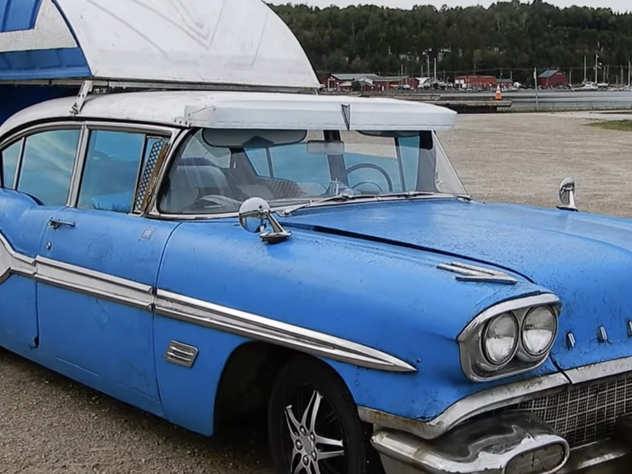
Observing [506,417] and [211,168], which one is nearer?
[506,417]

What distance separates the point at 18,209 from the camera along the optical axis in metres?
5.26

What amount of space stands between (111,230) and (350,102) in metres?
1.33

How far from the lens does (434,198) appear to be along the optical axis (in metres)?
5.04

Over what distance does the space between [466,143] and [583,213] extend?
19951 mm

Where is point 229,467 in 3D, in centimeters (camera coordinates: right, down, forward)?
(-37, 98, 424)

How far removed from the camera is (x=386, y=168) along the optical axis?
499 cm

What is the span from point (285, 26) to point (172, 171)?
2.89 meters

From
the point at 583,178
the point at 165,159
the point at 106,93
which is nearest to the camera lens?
the point at 165,159

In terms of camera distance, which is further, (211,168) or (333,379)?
(211,168)

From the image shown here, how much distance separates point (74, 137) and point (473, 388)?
9.58 ft

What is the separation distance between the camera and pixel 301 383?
3555mm

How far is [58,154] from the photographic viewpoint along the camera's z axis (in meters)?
5.27

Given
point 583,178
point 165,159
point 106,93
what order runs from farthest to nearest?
point 583,178 → point 106,93 → point 165,159

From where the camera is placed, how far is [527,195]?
533 inches

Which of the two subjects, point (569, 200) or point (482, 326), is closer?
point (482, 326)

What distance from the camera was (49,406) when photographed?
201 inches

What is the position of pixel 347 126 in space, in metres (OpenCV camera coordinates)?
(0.15, -0.53, 4.78)

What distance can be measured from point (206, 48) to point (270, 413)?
3.10 meters

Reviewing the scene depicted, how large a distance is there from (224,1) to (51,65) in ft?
4.43

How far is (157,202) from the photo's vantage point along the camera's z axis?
4.40m

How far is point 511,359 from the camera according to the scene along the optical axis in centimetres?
306

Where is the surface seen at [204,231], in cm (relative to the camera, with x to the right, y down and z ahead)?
(-46, -2, 411)
